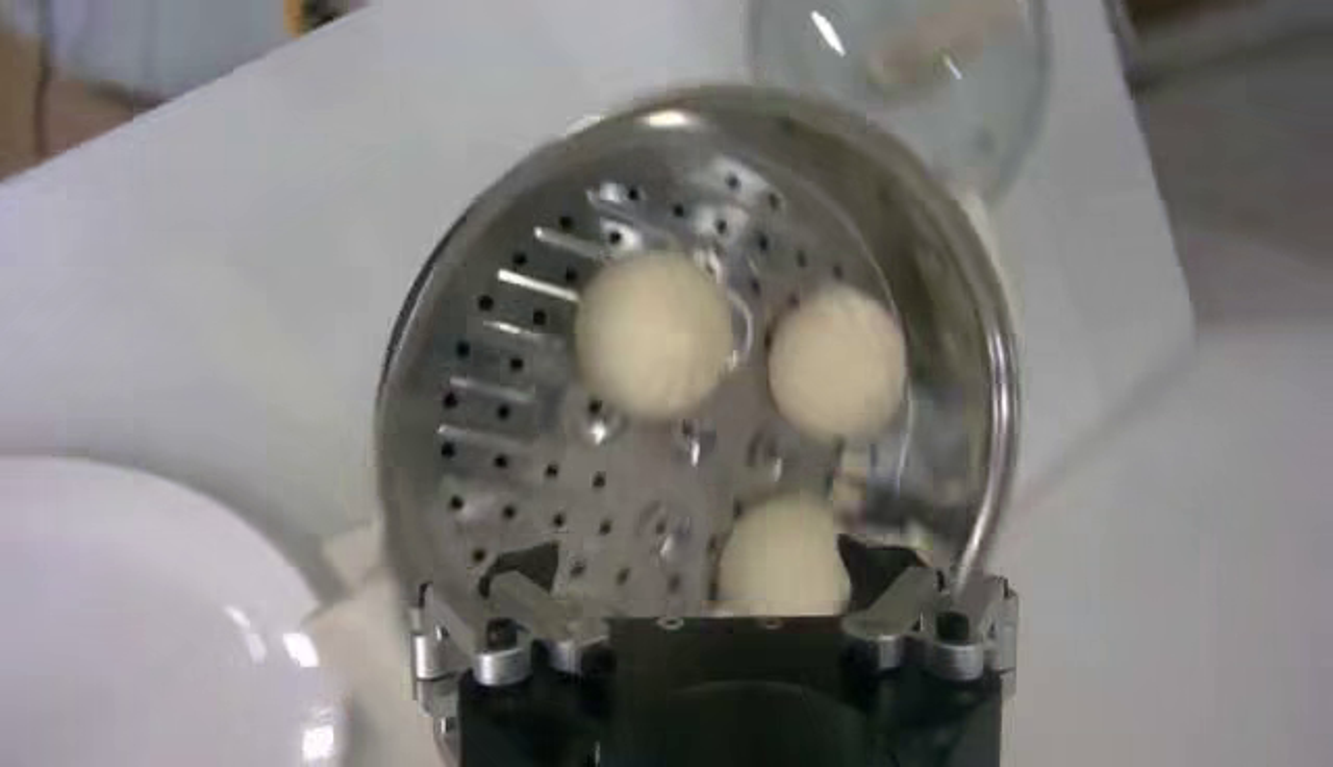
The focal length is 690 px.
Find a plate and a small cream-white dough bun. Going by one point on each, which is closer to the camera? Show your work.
Plate: pixel (163, 672), depth ≈ 40.0 cm
Small cream-white dough bun: pixel (655, 313), depth ≈ 29.0 cm
Compare the depths: 29.0 < 40.0
Answer: small cream-white dough bun
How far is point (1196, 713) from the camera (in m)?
0.434
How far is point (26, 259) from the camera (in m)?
0.359
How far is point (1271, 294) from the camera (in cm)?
72.5
